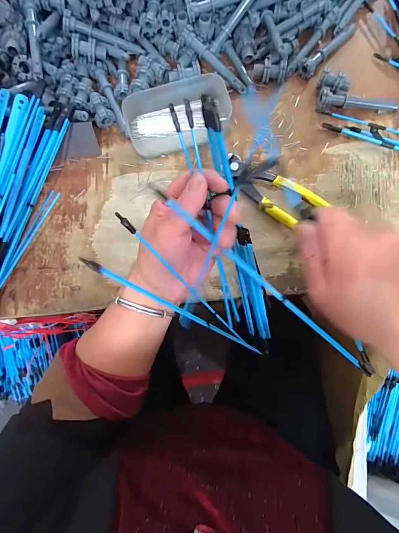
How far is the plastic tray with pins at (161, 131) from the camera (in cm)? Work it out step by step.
Edges: (127, 130), (231, 100)
Actual size ≈ 12.7 cm
Size in pixels = √((231 - 127)² + (130 - 100)²) = 108 px
Focal length ≈ 310 px
Depth = focal length × actual size / size in pixels = 310 × 12.7 / 108 = 36.5 cm
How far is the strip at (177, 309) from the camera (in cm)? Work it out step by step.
Edges: (79, 258), (259, 352)
Actual size ≈ 19.5 cm
Size in pixels = √((259 - 79)² + (352 - 258)²) = 203 px
Depth = focal length × actual size / size in pixels = 310 × 19.5 / 203 = 29.8 cm
